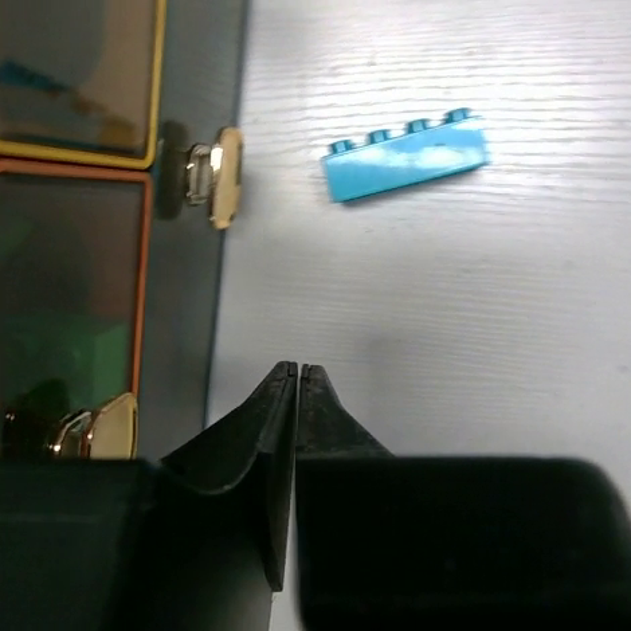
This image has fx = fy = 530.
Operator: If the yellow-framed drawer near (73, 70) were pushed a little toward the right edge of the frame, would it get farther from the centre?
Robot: no
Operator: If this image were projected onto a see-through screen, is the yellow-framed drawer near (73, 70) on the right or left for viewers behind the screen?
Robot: right
